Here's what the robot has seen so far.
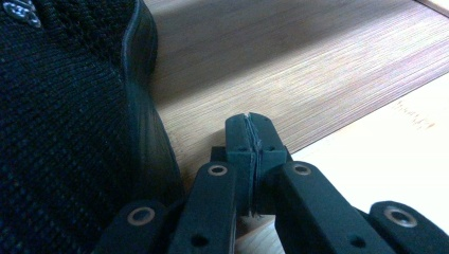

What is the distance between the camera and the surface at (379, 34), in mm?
Approximately 152 mm.
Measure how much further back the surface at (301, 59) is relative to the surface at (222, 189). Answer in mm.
Estimated 84 mm.
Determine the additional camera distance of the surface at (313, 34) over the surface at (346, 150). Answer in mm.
Roughly 46 mm.
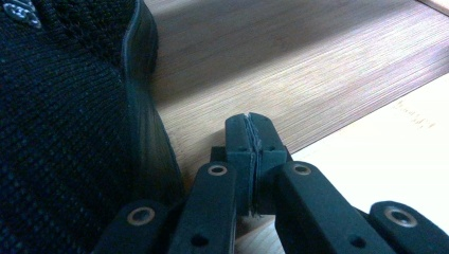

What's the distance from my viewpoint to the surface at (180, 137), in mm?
I'd say 121 mm.
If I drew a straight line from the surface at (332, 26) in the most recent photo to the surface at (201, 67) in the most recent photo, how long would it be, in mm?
96 mm
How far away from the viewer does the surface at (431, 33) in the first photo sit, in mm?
Estimated at 149 mm.
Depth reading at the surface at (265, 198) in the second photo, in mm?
The camera is 78 mm from the surface at (265, 198) in the second photo.
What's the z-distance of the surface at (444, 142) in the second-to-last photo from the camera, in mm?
112 mm, roughly.
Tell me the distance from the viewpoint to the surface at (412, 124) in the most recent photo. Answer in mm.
It's roughly 116 mm from the lens.
